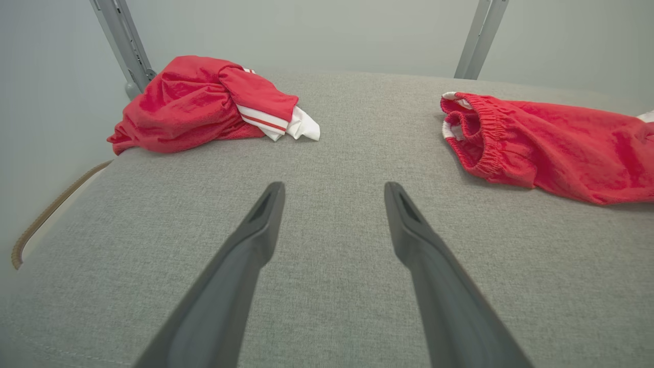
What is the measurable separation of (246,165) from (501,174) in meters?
0.250

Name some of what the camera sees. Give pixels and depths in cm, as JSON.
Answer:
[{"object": "shorts", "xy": [552, 147], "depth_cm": 23.0}]

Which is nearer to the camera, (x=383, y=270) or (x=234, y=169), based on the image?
(x=383, y=270)

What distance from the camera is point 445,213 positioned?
0.733 feet

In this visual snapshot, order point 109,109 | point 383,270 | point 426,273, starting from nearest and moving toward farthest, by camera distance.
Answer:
point 426,273 → point 383,270 → point 109,109

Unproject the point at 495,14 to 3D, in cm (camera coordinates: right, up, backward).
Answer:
(44.6, 42.9, -64.0)

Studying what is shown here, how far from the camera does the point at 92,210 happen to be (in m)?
0.234

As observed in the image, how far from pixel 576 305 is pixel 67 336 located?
375 mm

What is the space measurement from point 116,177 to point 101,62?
54.7 cm

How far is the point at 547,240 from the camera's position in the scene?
20.7 cm

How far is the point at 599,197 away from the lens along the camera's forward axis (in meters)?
0.226

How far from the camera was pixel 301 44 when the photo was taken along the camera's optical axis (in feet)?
2.376

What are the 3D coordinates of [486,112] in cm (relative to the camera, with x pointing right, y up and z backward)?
(15.5, 6.2, -24.0)

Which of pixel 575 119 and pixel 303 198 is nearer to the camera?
pixel 303 198

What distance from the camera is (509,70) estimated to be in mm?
731

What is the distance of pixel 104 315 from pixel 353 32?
762mm

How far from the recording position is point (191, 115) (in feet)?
0.827

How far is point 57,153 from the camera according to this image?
0.491 meters
